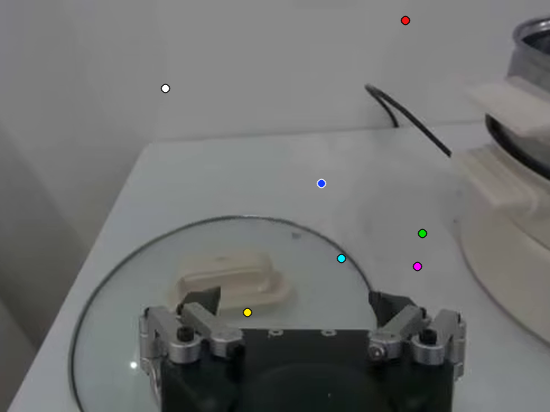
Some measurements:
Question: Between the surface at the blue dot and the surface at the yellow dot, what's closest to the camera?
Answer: The surface at the yellow dot

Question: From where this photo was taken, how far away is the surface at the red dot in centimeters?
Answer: About 56.1 cm

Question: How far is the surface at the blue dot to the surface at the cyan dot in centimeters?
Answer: About 15.6 cm

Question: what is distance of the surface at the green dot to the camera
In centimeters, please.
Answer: About 43.7 cm

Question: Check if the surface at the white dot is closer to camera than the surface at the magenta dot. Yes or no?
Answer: No

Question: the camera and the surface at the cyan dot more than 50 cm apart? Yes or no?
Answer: No

